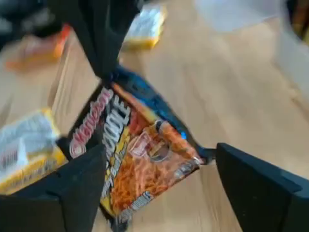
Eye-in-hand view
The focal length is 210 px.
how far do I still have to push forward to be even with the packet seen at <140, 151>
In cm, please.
about 6.0 cm
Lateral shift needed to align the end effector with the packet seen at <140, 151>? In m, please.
0.014 m left
